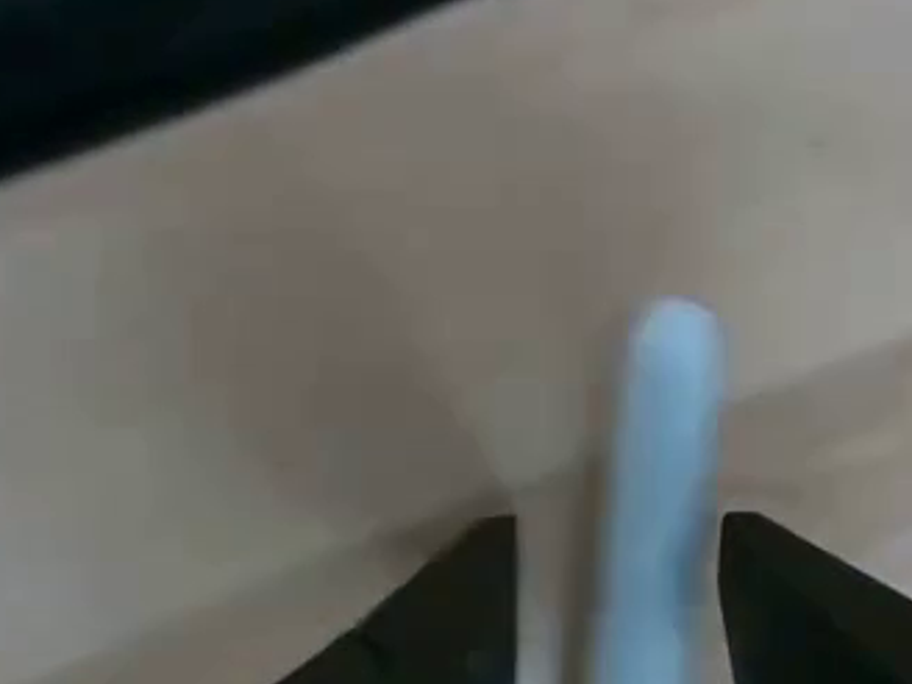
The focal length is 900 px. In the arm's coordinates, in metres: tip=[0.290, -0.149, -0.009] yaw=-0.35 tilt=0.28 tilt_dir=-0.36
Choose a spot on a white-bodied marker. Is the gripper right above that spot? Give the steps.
White-bodied marker: pixel (643, 521)
Going straight down, the gripper lands at: (623, 553)
Offset right in the picture ≈ 0.003 m
Offset up in the picture ≈ 0.004 m
Picture right, in the arm's axes = (cos(yaw), sin(yaw)) = (cos(-0.35), sin(-0.35)) = (0.939, -0.343)
Picture up, in the arm's axes = (-sin(yaw), cos(yaw)) = (0.343, 0.939)
Move = offset right × picture right + offset up × picture up = 0.003 × (0.939, -0.343) + 0.004 × (0.343, 0.939) = (0.004, 0.003) m
Goal = tip + move = (0.290, -0.149) + (0.004, 0.003) = (0.294, -0.146) m
Distance to move = √(0.004² + 0.003²) = 0.005 m
Lined up (within 0.02 m)? 0.005 < 0.02, so yes
